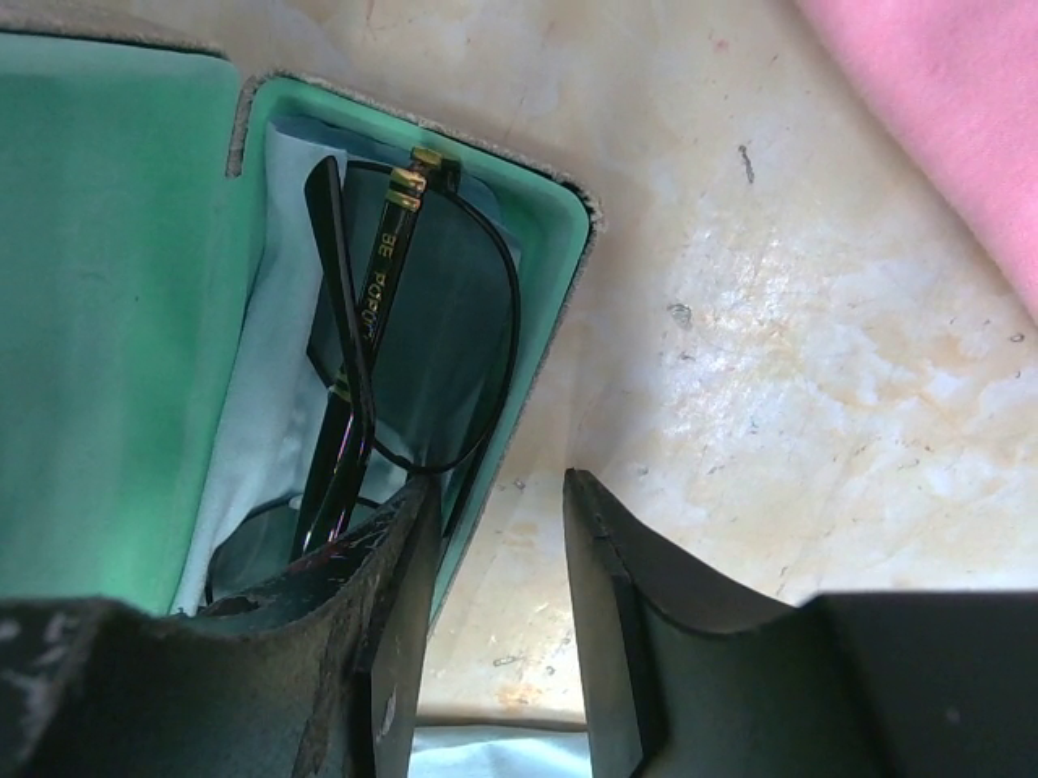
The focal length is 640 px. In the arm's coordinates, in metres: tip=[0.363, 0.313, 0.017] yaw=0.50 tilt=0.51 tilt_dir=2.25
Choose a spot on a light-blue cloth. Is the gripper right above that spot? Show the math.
Light-blue cloth: pixel (459, 752)
Going straight down, the gripper lands at: (503, 480)
Error right in the image: about -0.013 m
Error up in the image: about -0.094 m
Image right, in the arm's axes = (cos(yaw), sin(yaw)) = (cos(0.50), sin(0.50)) = (0.878, 0.479)
Image up, in the arm's axes = (-sin(yaw), cos(yaw)) = (-0.479, 0.878)
Move = error right * image right + error up * image up = -0.013 * (0.878, 0.479) + (-0.094) * (-0.479, 0.878) = (0.034, -0.089) m
Target = tip + move = (0.363, 0.313) + (0.034, -0.089) = (0.397, 0.224) m
Distance to move = sqrt(0.034^2 + (-0.089)^2) = 0.095 m
Lined up (within 0.02 m)? 0.095 >= 0.02, so no
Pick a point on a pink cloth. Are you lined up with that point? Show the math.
Pink cloth: pixel (946, 68)
Going straight down, the gripper lands at: (503, 480)
Error right in the image: about 0.070 m
Error up in the image: about 0.085 m
Image right, in the arm's axes = (cos(yaw), sin(yaw)) = (cos(0.50), sin(0.50)) = (0.878, 0.479)
Image up, in the arm's axes = (-sin(yaw), cos(yaw)) = (-0.479, 0.878)
Move = error right * image right + error up * image up = 0.070 * (0.878, 0.479) + 0.085 * (-0.479, 0.878) = (0.021, 0.108) m
Target = tip + move = (0.363, 0.313) + (0.021, 0.108) = (0.384, 0.421) m
Distance to move = sqrt(0.021^2 + 0.108^2) = 0.110 m
Lined up (within 0.02 m)? 0.110 >= 0.02, so no
